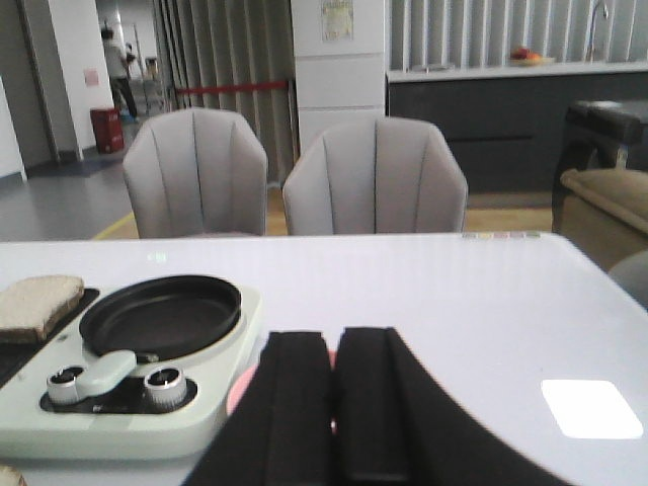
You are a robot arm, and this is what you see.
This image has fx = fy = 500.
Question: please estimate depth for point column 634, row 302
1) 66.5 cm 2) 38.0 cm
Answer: 1

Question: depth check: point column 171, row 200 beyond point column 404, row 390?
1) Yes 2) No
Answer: 1

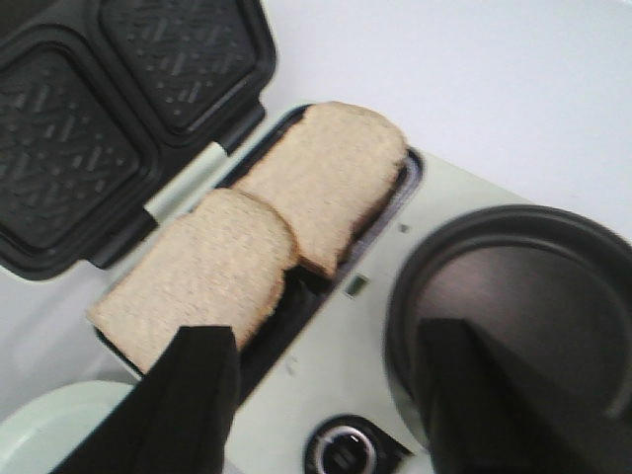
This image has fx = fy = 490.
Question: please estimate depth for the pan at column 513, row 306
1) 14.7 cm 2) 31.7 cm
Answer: 2

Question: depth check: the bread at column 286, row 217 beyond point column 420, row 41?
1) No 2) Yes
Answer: 1

